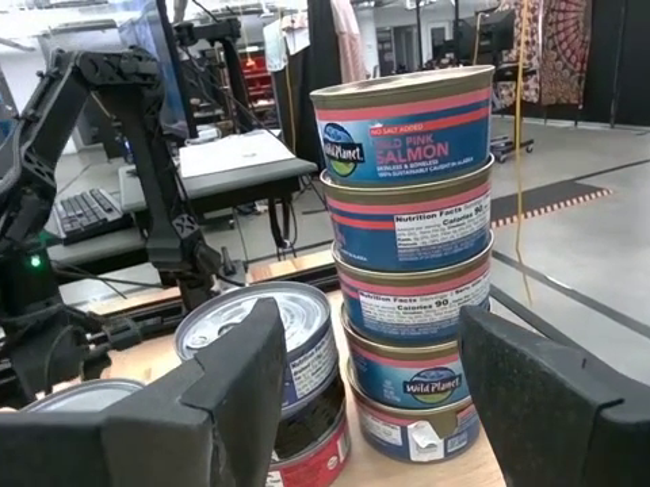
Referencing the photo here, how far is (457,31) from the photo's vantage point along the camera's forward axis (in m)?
4.563

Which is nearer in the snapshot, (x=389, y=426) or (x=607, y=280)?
(x=389, y=426)

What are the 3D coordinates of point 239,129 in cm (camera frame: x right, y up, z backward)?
(-29.2, 39.1, -150.3)

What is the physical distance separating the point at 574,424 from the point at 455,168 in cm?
13.7

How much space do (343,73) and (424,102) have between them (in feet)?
12.187

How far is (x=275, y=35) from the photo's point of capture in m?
3.955

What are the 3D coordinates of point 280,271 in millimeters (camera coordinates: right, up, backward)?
(-85, -54, -857)

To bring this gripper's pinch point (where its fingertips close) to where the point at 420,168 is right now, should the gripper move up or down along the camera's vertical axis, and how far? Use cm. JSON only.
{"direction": "up", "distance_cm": 5.0}

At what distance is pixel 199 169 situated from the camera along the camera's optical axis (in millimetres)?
1105

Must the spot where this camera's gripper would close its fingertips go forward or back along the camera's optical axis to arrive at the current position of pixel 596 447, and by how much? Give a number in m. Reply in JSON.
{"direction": "back", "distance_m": 0.052}

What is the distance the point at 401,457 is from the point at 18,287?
366 mm

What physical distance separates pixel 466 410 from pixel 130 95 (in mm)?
535

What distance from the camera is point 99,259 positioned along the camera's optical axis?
93.1cm

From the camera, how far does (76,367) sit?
1.365ft

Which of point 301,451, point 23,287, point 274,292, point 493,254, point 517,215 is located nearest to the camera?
point 301,451

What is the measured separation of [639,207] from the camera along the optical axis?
302.3cm

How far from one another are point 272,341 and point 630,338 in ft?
7.147

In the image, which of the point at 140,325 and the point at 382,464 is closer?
the point at 382,464

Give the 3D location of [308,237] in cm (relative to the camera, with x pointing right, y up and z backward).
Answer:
(-12.2, 4.5, -324.1)

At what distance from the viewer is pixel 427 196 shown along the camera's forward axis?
18.6 cm

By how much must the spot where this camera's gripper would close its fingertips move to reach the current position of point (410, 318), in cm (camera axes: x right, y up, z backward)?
(2.9, -1.7, -10.2)

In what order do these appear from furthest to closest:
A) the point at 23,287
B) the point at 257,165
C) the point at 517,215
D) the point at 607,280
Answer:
the point at 517,215, the point at 607,280, the point at 257,165, the point at 23,287

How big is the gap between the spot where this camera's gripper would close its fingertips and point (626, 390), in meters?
0.056

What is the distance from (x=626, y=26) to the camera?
185.88 inches

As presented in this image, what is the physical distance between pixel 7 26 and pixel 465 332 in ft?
18.576

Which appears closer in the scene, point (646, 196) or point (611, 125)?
point (646, 196)

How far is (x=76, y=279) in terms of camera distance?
0.912m
